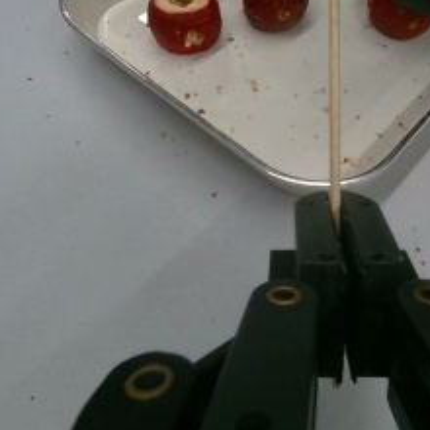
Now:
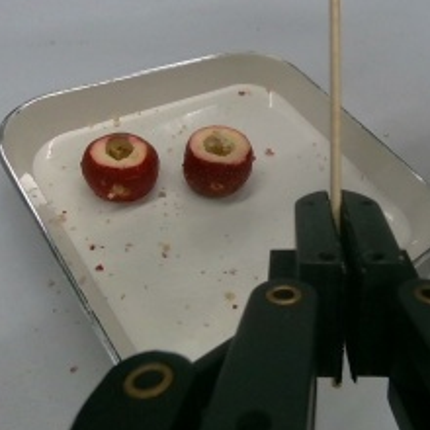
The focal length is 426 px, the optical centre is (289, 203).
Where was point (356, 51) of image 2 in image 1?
out of view
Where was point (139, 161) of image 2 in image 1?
[205, 2]
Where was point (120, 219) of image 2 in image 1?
[201, 68]
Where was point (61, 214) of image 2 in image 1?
[145, 75]
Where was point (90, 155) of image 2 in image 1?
[156, 7]
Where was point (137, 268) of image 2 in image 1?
[235, 104]
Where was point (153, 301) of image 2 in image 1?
[261, 128]
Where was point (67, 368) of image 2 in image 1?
[208, 194]
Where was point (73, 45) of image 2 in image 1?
out of view
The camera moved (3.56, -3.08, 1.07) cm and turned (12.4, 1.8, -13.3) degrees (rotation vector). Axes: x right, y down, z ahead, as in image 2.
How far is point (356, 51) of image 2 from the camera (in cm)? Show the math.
In image 1: out of view, so can't triangulate
Depth by eye ≈ 30.7 cm
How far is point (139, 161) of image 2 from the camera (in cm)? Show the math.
In image 1: (205, 2)
Lens distortion: small
Corrected for the turn = (205, 2) rotated by (-12.4, -1.8, 13.3) degrees = (233, 90)
Parallax in x = 233 − 139 = 94 px
Pixels from centre = 233 − 289 = -56 px
Depth = (focal length × move right − pixels from centre × move ahead) / parallax = (426 × 3.56 − (-56) × 1.07) / 94 = (1516.56 − (-59.92)) / 94 = 1576.48 / 94 = 16.8 cm
